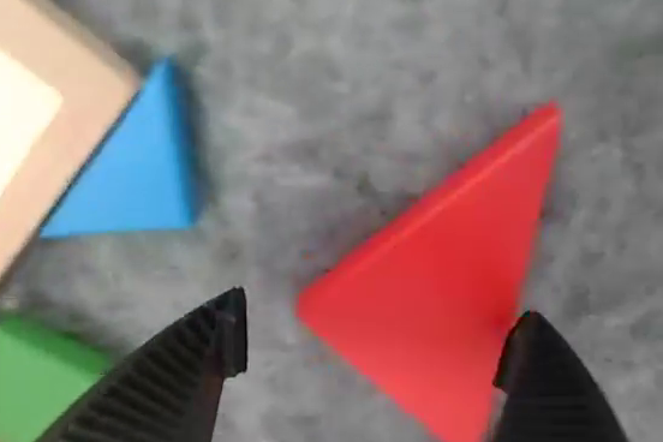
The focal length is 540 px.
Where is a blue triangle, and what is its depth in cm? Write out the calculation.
Position in the image: (135, 167)
Opposite edges: (101, 145), (196, 210)
Apparent size = √((196 − 101)² + (210 − 145)²) = 115 px
Real size ≈ 2.3 cm
Distance = focal length × real size / apparent size = 540 × 2.3 / 115 = 10.8 cm
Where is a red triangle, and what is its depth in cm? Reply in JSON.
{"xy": [442, 282], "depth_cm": 11.7}
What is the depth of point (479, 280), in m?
0.116
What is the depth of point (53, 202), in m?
0.109
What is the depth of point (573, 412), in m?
0.087
